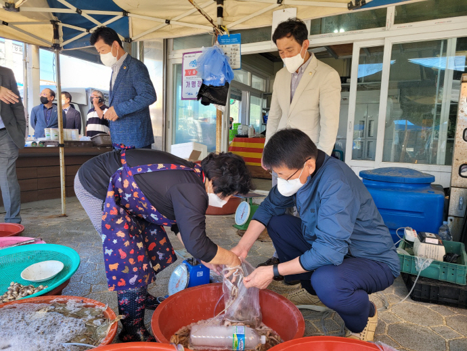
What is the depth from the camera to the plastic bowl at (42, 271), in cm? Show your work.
Opposite edges: (20, 276), (63, 265)
Real size parallel to the image plane ~ 26.7 cm
Apparent size = sqrt((63 - 20)**2 + (276 - 265)**2) = 44 px
Focal length ~ 310 px
Depth = focal length * real size / apparent size = 310 * 26.7 / 44 = 188.1 cm
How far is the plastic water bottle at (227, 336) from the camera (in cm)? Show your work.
Opposite edges: (189, 337), (265, 339)
Real size parallel to the image plane ~ 36.3 cm
Apparent size = sqrt((265 - 189)**2 + (339 - 337)**2) = 76 px
Depth = focal length * real size / apparent size = 310 * 36.3 / 76 = 148.1 cm
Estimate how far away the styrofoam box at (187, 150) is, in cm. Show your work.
Opposite edges: (170, 152), (207, 150)
Real size parallel to the image plane ~ 38.0 cm
Apparent size = sqrt((207 - 170)**2 + (152 - 150)**2) = 37 px
Depth = focal length * real size / apparent size = 310 * 38.0 / 37 = 318.4 cm
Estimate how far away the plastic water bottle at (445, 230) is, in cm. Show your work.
Opposite edges: (443, 221), (449, 240)
Real size parallel to the image plane ~ 17.1 cm
Apparent size = sqrt((449 - 443)**2 + (240 - 221)**2) = 20 px
Depth = focal length * real size / apparent size = 310 * 17.1 / 20 = 265.1 cm
